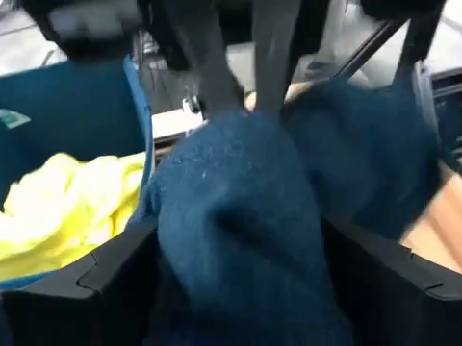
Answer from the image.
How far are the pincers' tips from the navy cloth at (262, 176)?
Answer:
32 mm
